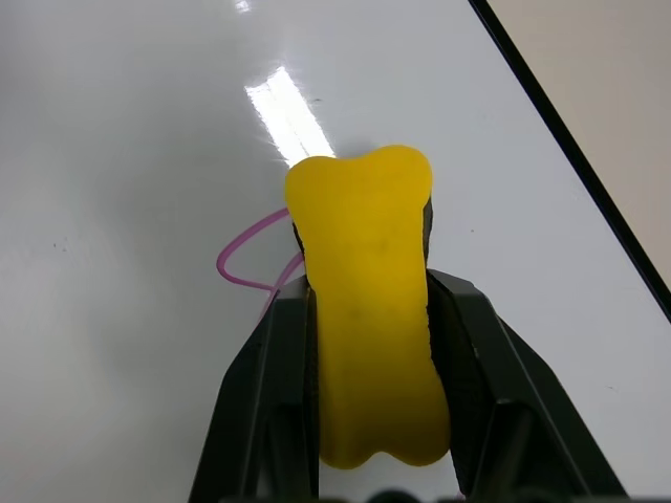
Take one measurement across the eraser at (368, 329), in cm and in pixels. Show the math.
Actual size ~ 6.1 cm
Endpoints: (357, 157), (377, 451)
Apparent size = sqrt((377 - 357)**2 + (451 - 157)**2) = 295 px
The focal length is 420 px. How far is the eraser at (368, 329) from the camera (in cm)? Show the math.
Depth = focal length * actual size / apparent size = 420 * 6.1 / 295 = 8.7 cm
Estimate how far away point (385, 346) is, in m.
0.079
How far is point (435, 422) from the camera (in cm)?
7.6
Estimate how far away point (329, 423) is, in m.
0.077
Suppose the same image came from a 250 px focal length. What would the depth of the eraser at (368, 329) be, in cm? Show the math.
Depth = focal length * actual size / apparent size = 250 * 6.1 / 295 = 5.2 cm
